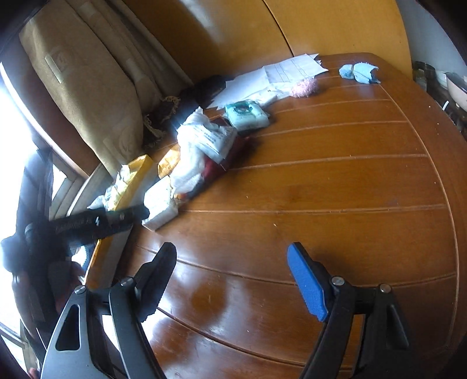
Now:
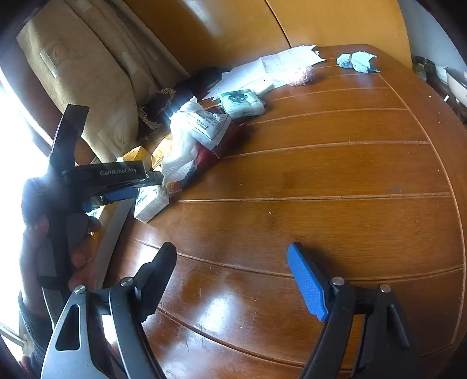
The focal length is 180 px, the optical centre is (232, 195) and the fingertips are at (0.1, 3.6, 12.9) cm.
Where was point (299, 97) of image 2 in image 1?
[302, 110]
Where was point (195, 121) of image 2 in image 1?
[202, 134]
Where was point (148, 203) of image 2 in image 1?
[158, 213]
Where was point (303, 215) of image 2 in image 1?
[306, 228]
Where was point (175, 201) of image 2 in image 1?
[183, 211]
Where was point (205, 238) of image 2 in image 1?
[212, 248]
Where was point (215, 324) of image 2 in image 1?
[224, 328]
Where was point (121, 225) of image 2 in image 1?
[128, 232]
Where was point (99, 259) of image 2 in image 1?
[105, 266]
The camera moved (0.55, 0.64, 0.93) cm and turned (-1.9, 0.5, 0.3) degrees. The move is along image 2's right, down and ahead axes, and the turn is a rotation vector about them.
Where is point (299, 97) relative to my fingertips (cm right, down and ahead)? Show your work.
Same point in image 1: (302, 110)
Lens distortion: too large to triangulate
Estimated depth ~ 23.0 cm
Right of the camera ~ 10.1 cm
Down from the camera ~ -14.9 cm
Offset = (right, down, depth) - fingertips = (10.1, -14.9, 23.0) - (0.1, 3.6, 12.9) = (10.0, -18.5, 10.1) cm
Would closing now pinch that exact spot? no
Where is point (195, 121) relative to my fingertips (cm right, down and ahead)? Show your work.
Same point in image 1: (202, 134)
Lens distortion: small
With the camera's turn undone = (202, 134) rotated by (1.9, -0.5, -0.3) degrees = (200, 127)
Disparity in y = 127 - 121 = 6 px, too small to triangulate
Estimated depth ~ 20.1 cm
Right of the camera ~ -4.5 cm
Down from the camera ~ -9.0 cm
Offset = (right, down, depth) - fingertips = (-4.5, -9.0, 20.1) - (0.1, 3.6, 12.9) = (-4.6, -12.6, 7.2) cm
Would closing now pinch that exact spot? no
